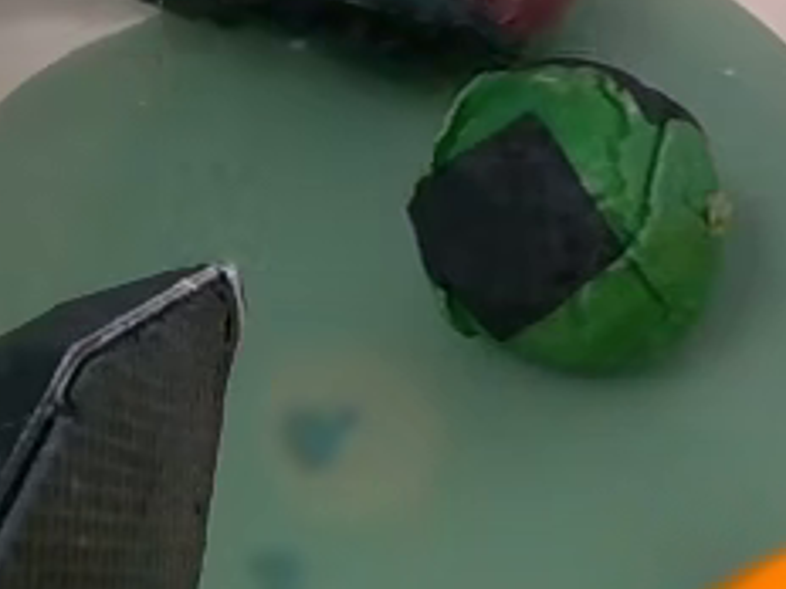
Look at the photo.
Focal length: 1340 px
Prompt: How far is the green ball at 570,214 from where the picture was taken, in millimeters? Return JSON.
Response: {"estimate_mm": 240}

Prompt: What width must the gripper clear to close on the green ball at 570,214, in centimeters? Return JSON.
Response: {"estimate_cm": 5.8}

